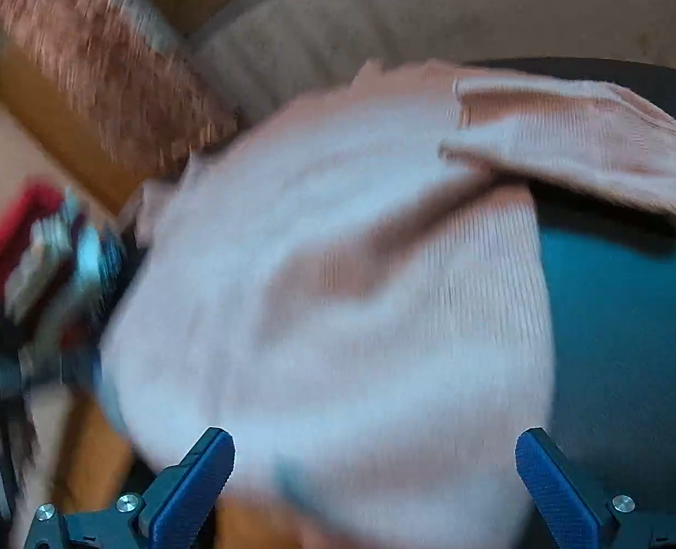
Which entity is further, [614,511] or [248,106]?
[248,106]

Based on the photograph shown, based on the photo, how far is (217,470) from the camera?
0.090 meters

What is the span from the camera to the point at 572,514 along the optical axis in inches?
2.03

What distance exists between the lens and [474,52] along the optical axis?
48.9cm

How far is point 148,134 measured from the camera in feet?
2.428

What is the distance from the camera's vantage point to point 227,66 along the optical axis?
71.6 cm

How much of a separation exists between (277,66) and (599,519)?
0.901 metres

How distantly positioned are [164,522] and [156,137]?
0.932 meters

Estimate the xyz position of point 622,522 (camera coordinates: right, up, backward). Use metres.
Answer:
(0.062, -0.052, -0.038)

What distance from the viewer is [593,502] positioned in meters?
0.048

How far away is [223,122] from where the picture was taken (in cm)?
72.6

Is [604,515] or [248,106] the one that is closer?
[604,515]

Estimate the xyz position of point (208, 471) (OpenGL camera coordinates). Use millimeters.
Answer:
(-41, -58, -84)

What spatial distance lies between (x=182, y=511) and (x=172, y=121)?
87.9cm

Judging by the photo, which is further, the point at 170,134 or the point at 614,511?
the point at 170,134

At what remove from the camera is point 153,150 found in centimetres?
78.6

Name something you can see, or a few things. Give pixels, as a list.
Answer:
- red-and-grey clutter (28, 268)
- sleeve (584, 148)
- sweater (331, 302)

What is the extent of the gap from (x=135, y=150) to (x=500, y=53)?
908mm
